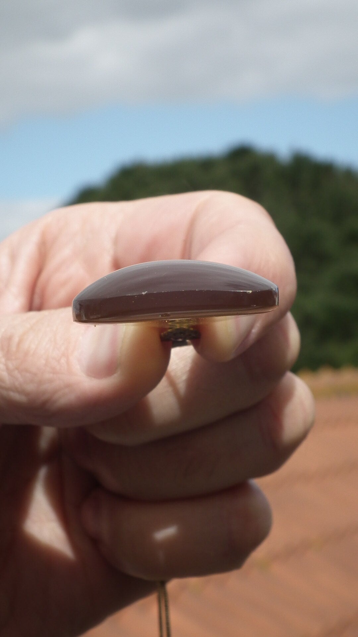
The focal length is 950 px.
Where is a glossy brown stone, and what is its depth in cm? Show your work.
Pixel: (174, 292)
Edge pixels: (74, 298), (277, 288)
Size in the image = sqrt((277 - 74)^2 + (298 - 288)^2) = 203 px
Actual size ≈ 4.7 cm
Distance = focal length * actual size / size in the image = 950 * 4.7 / 203 = 22.0 cm
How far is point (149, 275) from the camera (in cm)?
22.2
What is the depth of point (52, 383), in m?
0.257
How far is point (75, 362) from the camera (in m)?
0.257
